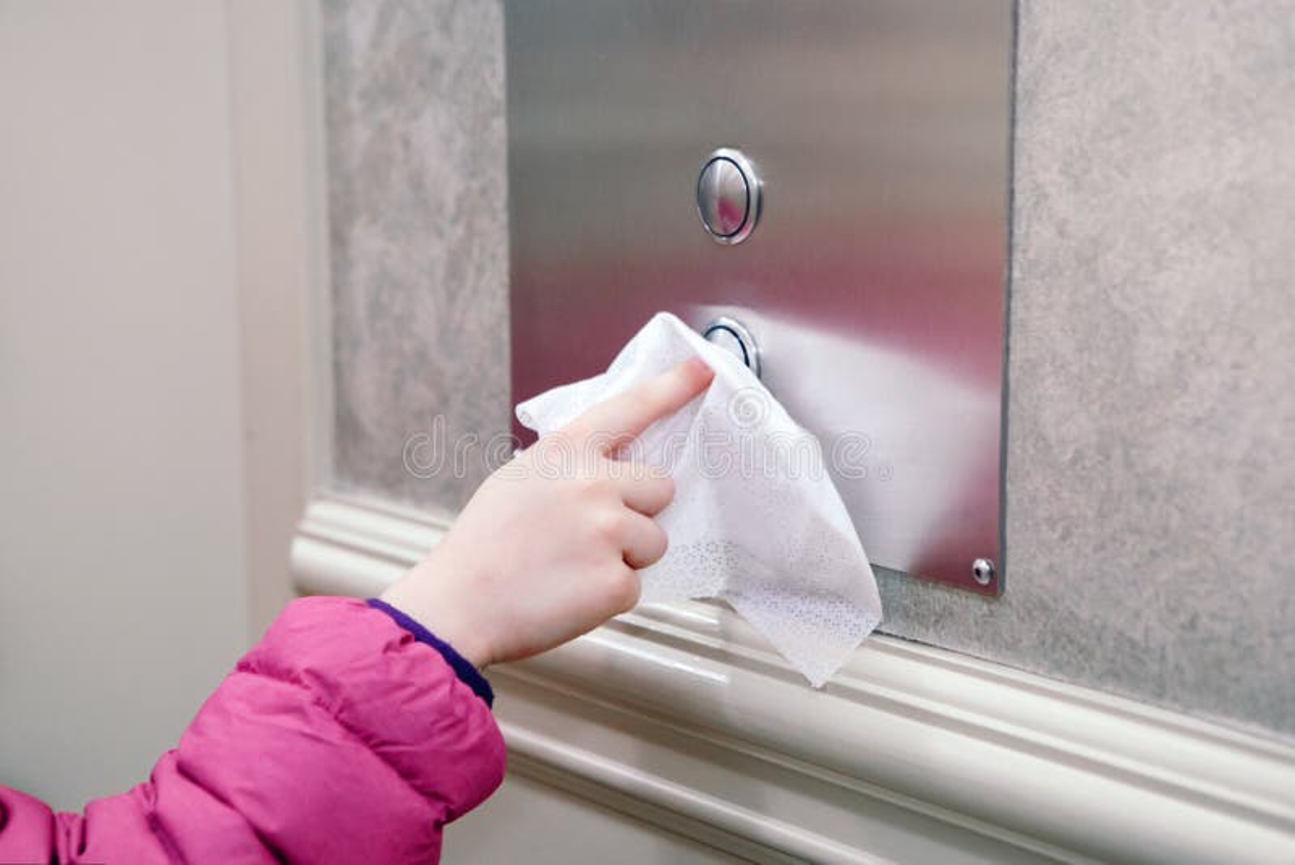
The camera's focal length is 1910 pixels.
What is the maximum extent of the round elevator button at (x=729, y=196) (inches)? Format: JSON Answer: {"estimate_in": 1.5}
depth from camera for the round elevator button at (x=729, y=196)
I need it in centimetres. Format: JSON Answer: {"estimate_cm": 76.6}
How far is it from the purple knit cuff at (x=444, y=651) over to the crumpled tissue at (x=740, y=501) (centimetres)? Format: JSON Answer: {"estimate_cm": 13.6}
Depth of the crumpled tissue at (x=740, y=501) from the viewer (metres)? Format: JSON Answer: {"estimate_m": 0.749}
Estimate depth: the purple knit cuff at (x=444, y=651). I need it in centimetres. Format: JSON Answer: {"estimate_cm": 68.9}
